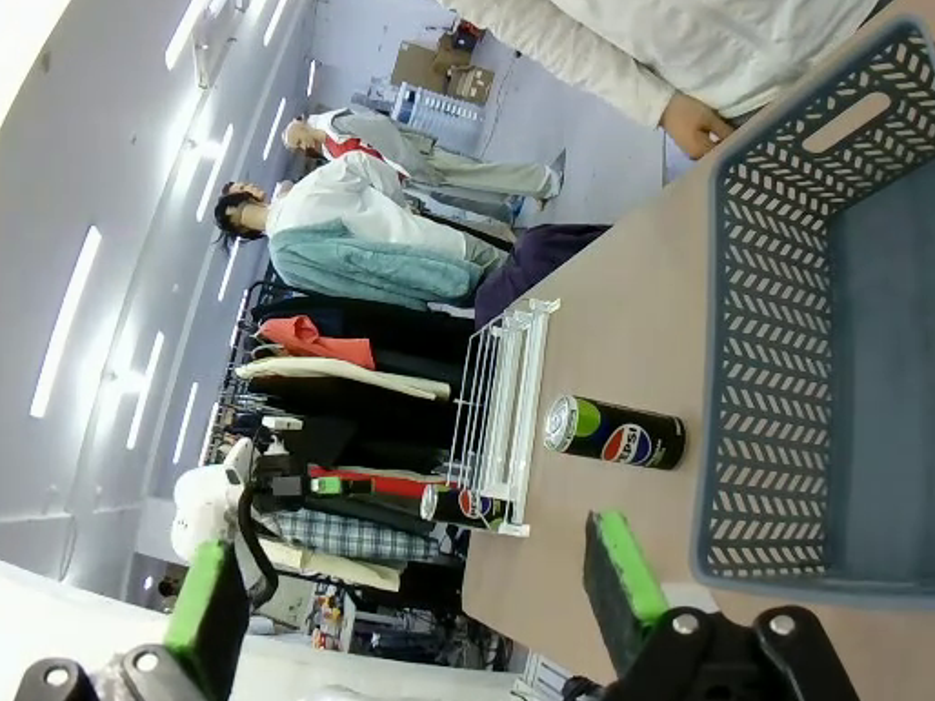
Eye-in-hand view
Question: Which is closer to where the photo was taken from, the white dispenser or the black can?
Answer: The black can

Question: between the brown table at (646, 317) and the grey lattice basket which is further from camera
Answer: The brown table

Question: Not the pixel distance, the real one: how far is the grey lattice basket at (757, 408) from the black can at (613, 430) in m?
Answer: 0.192 meters

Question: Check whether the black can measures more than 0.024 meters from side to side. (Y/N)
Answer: Y

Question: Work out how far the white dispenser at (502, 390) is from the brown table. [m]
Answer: 0.450 meters

